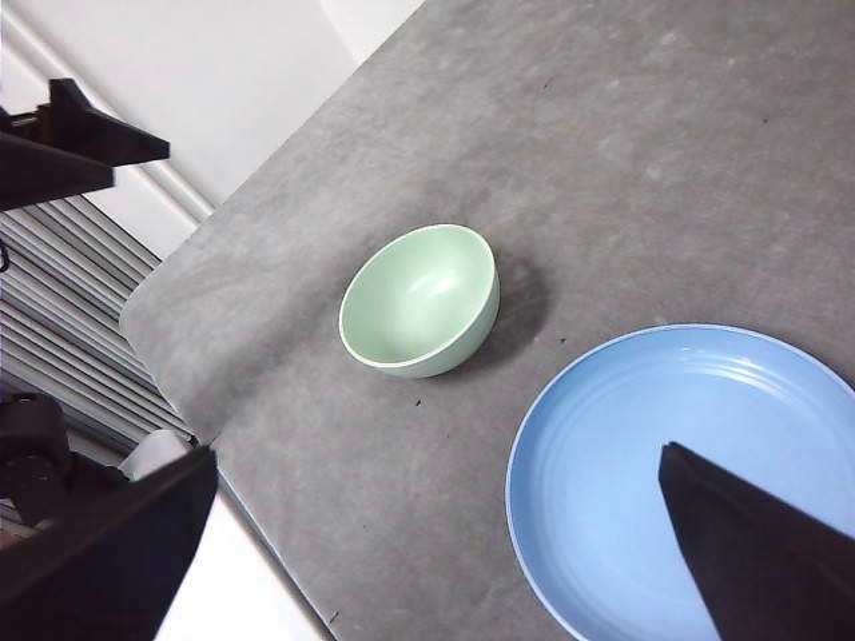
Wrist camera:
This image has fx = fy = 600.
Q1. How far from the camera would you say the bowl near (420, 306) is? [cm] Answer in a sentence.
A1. That's 53.4 centimetres.

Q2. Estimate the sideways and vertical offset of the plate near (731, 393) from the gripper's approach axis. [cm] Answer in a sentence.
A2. It's 17.7 centimetres to the right and 10.3 centimetres down in the gripper's frame.

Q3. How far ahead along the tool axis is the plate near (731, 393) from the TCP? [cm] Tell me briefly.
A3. 22.1 centimetres from the fingertips.

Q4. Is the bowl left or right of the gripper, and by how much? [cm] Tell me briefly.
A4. Should be 1.6 centimetres to the left.

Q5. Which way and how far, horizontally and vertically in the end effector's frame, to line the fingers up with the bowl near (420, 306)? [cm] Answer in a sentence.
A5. The in-plane displacement from the gripper axis to the bowl near (420, 306) amounts to 1.6 centimetres to the left and 11.1 centimetres down.

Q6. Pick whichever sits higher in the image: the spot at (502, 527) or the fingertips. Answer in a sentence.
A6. The fingertips are higher in the image.

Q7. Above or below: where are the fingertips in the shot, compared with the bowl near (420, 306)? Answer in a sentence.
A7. The fingertips appear below the bowl near (420, 306) in the shot.

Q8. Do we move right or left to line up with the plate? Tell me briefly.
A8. Right, I think.

